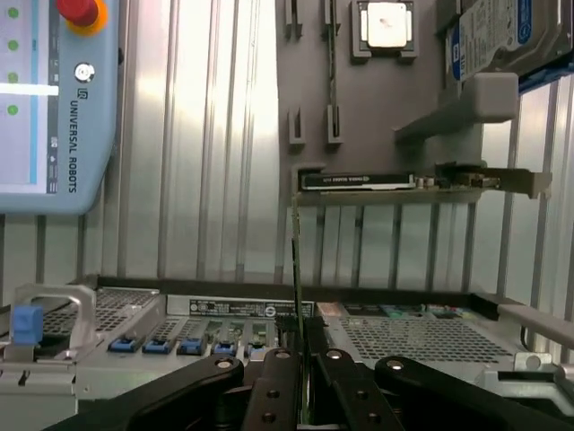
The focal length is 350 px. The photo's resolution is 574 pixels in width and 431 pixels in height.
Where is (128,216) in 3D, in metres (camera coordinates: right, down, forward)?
(-0.158, -0.003, 0.352)

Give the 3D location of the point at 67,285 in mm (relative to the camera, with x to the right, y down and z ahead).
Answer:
(-138, 42, 222)

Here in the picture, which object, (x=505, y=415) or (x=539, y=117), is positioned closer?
(x=505, y=415)

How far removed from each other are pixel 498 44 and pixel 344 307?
0.253 metres

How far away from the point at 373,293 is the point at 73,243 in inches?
11.95

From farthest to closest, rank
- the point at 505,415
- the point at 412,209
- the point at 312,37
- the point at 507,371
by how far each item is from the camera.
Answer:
the point at 412,209, the point at 312,37, the point at 507,371, the point at 505,415

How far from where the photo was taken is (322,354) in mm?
111

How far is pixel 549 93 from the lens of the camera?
0.371m

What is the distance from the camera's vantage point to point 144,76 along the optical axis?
0.346 metres

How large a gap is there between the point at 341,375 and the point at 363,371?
13mm

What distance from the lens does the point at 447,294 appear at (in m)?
0.357

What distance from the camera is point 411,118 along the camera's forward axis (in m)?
0.354

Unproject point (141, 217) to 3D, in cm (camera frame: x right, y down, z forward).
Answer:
(-14.5, -0.2, 35.3)

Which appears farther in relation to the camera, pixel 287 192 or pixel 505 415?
pixel 287 192

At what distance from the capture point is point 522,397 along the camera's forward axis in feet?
0.723

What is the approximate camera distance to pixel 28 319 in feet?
0.637

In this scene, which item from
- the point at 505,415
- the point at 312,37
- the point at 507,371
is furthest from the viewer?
the point at 312,37

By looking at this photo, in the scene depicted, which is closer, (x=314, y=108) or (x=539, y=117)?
(x=314, y=108)

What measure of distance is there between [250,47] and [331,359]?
0.330 meters

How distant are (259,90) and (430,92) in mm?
172

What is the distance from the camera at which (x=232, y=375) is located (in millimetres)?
96

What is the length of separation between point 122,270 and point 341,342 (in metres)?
0.232

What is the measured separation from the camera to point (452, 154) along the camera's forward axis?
358 mm
